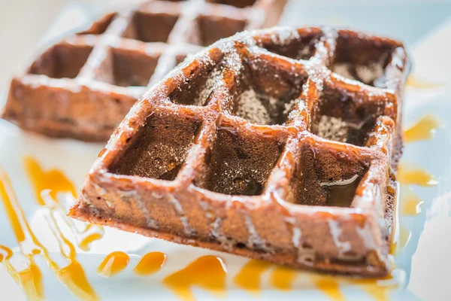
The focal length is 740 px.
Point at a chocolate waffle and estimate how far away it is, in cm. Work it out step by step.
Position in the image: (265, 151)
Edges: (85, 187), (398, 124)
Size in the image = √((398 - 85)² + (187 - 124)²) = 319 px
Physical size ≈ 9.0 cm
Depth = focal length × physical size / size in the image = 740 × 9.0 / 319 = 20.9 cm
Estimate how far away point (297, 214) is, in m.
0.190
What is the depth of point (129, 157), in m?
0.210
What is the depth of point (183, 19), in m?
0.292
